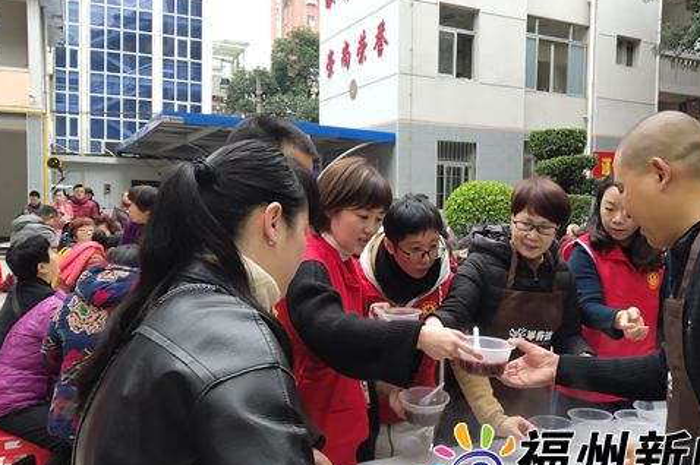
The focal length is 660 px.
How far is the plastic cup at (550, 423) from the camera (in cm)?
203.5
